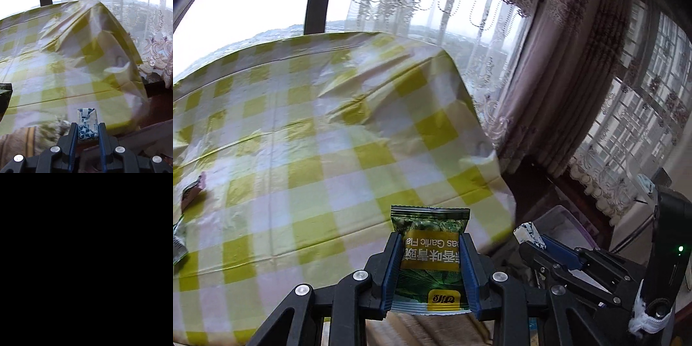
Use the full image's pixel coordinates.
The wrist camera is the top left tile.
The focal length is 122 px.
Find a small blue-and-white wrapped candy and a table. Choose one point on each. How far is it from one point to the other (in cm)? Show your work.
Small blue-and-white wrapped candy: pixel (87, 123), depth: about 12.0 cm
Table: pixel (51, 66), depth: about 32.4 cm
Gap across the image: about 14.9 cm
Depth gap = 32.4 - 12.0 = 20.4 cm
Straight-line distance = sqrt(gap across the image^2 + depth gap^2) = sqrt(14.9^2 + 20.4^2) = 25.3 cm
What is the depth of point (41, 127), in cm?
16.7
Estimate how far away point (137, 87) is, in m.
0.24
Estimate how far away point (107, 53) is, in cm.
27.3
